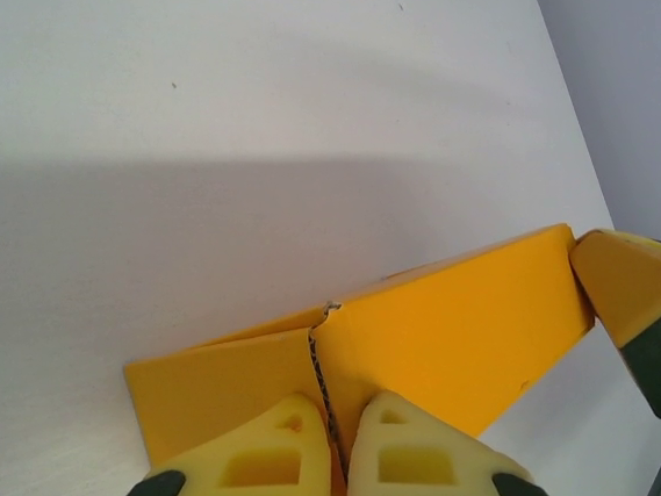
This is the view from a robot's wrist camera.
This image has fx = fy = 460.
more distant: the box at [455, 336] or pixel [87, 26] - pixel [87, 26]
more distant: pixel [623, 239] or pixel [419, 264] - pixel [419, 264]
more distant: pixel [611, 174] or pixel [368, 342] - pixel [611, 174]
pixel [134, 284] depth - 0.168 m
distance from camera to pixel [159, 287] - 0.174 m
